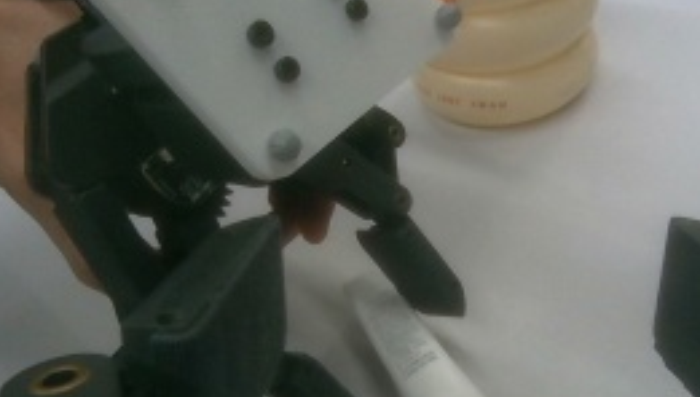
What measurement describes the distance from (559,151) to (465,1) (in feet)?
0.285

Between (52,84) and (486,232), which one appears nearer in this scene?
(52,84)

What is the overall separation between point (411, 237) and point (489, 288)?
5.6cm

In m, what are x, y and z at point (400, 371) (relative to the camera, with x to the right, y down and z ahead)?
(0.018, 0.058, 0.195)

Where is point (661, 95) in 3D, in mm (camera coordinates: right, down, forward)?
(164, -55, 292)

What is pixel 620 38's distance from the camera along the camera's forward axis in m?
0.338

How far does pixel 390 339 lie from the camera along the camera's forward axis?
0.205 m

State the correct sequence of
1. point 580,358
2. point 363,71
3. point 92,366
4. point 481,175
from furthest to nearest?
point 481,175, point 580,358, point 363,71, point 92,366

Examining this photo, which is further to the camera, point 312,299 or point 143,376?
point 312,299

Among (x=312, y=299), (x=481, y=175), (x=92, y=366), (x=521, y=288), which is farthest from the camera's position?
(x=481, y=175)

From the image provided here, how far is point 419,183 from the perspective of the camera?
0.290 m

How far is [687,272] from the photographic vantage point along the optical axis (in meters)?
0.085

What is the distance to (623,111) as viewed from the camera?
0.952ft

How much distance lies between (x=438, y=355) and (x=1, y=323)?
221 millimetres

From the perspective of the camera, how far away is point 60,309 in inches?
11.51

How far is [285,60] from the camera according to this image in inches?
5.01

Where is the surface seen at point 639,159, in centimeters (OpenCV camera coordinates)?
(13.7, -1.8, 26.2)

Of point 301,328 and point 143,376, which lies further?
point 301,328

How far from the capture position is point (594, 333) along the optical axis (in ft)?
0.671

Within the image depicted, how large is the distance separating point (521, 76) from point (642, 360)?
14.8cm

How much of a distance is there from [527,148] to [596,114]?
44mm

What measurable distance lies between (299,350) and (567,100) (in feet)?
0.603

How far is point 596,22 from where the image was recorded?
35.8cm
